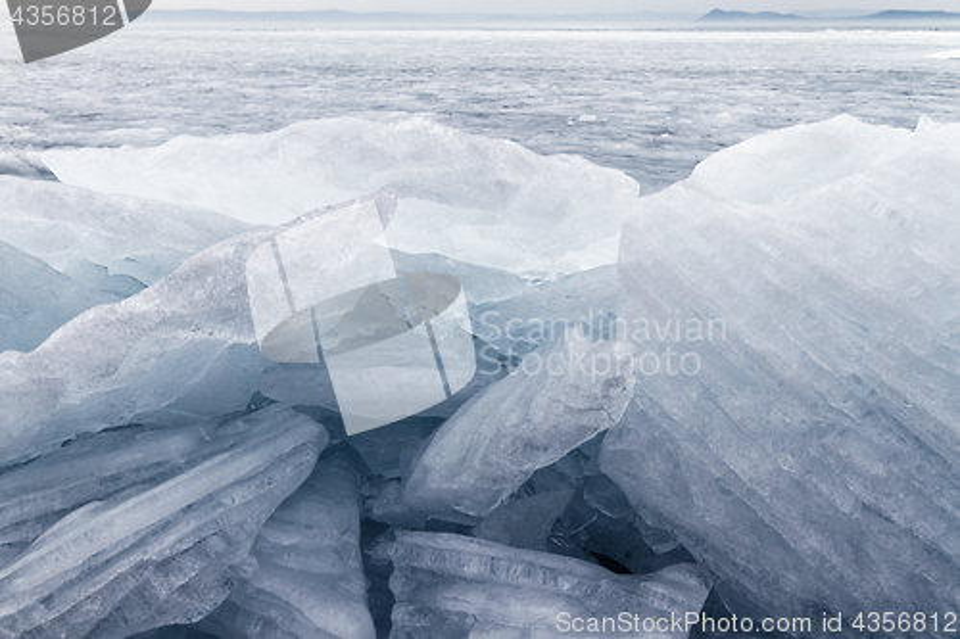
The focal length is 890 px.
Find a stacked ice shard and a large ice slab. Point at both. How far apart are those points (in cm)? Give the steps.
Stacked ice shard: at (521, 426), depth ≈ 149.0 cm
Large ice slab: at (406, 160), depth ≈ 233.0 cm
Offset in the image plane ≈ 65.2 cm
Depth offset = 233.0 − 149.0 = 84.0 cm
Total distance = √(offset in the image plane² + depth offset²) = √(65.2² + 84.0²) = 106.3 cm
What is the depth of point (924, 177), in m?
1.824
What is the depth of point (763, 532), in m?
1.454
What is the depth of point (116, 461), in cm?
161.0
